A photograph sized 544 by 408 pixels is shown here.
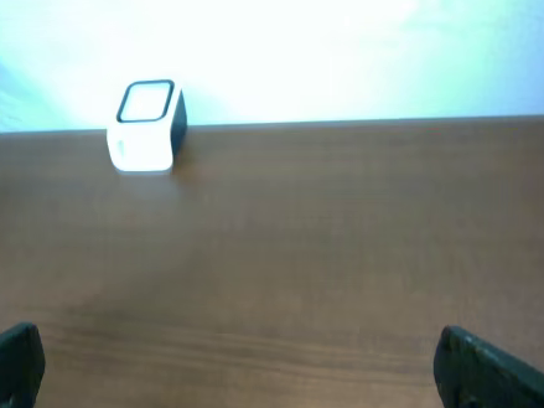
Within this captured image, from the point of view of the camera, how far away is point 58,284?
0.380m

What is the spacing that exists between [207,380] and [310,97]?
1.443ft

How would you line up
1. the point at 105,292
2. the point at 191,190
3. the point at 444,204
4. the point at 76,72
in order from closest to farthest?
the point at 105,292
the point at 444,204
the point at 191,190
the point at 76,72

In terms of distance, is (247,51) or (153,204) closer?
(153,204)

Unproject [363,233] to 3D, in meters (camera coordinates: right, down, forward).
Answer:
(0.092, 0.030, 0.419)

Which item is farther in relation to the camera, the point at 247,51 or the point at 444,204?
the point at 247,51

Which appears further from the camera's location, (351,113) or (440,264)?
(351,113)

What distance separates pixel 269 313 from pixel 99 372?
5.63 inches

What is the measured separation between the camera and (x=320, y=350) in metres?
0.313

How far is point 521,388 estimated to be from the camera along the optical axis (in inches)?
2.81

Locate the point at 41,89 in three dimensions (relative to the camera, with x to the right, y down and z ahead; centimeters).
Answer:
(-38.6, -19.1, 63.6)

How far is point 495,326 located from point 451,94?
0.374 metres

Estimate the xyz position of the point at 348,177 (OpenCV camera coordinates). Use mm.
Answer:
(93, -32, 503)

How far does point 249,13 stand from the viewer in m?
0.542

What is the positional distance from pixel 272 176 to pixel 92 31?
1.154ft

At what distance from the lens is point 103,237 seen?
0.434 meters

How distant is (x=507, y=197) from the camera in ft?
1.492

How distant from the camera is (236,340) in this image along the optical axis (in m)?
0.323

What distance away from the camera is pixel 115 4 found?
54.6 cm

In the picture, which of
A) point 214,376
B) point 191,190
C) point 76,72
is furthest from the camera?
point 76,72

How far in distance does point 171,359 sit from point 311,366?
10.8 cm

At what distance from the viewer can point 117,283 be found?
0.378 m

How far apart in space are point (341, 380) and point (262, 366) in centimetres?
5.8
